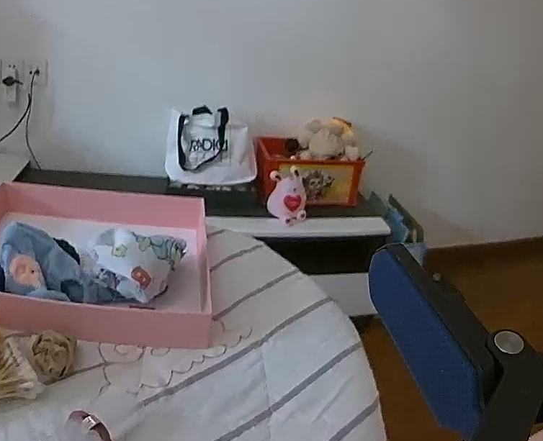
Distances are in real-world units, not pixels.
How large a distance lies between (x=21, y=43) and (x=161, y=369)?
1.317m

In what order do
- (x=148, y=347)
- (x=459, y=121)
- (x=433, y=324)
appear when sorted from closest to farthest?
(x=433, y=324) < (x=148, y=347) < (x=459, y=121)

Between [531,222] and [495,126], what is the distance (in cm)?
68.7

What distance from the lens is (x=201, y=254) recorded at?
532mm

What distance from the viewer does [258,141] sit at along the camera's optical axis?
4.977 feet

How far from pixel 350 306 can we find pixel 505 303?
2.707 feet

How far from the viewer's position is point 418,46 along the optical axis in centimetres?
151.8

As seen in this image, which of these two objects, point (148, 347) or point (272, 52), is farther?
point (272, 52)

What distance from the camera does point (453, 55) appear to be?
156.7cm

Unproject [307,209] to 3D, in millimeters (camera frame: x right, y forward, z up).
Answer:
(115, 1446, 33)

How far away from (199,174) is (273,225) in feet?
0.953

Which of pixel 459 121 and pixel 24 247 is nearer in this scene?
pixel 24 247

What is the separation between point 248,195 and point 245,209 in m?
0.066

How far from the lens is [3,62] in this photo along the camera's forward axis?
1231 millimetres

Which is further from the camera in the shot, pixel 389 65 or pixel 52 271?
pixel 389 65

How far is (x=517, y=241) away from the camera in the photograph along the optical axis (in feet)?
6.972

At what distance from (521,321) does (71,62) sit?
2.024 m

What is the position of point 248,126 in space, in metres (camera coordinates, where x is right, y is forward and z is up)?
(-0.080, 1.521, 0.324)

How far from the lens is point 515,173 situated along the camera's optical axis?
191.6 centimetres

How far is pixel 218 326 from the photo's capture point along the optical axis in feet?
1.470

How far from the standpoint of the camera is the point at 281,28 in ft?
4.547

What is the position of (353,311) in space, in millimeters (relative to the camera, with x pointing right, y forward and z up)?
(285, 1498, -319)

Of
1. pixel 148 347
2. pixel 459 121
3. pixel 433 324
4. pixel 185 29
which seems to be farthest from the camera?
pixel 459 121
